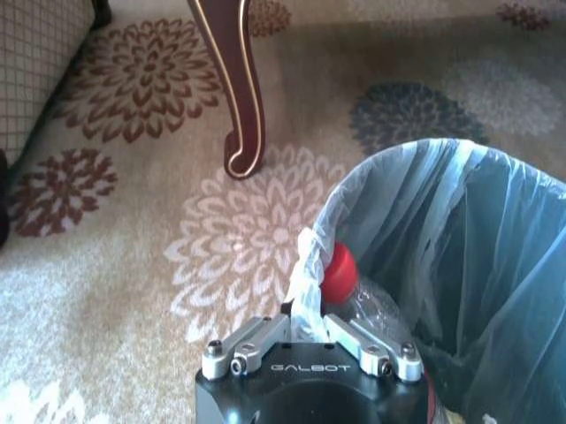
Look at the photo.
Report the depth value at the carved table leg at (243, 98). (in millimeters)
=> Estimated at 587 mm.
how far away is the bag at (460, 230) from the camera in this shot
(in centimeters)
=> The depth is 25.7 cm.
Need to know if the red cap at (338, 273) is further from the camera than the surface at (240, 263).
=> No
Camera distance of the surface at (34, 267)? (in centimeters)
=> Roughly 52.8 cm.
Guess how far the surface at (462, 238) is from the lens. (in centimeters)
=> Roughly 25.8 cm from the viewpoint.
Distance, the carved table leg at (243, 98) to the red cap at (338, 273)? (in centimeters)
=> roughly 44.6 cm
